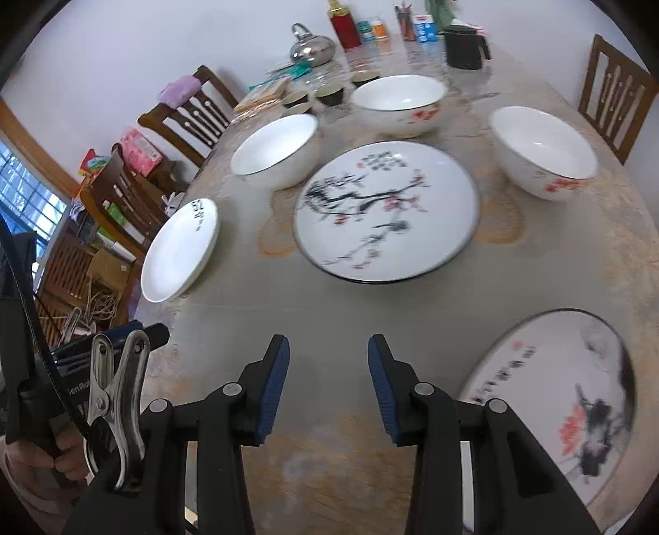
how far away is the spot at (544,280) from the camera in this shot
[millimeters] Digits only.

165

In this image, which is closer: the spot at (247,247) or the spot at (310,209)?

spot at (310,209)

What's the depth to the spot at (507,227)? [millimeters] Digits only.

199

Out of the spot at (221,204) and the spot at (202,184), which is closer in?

spot at (221,204)

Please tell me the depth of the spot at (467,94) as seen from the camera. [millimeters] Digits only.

311

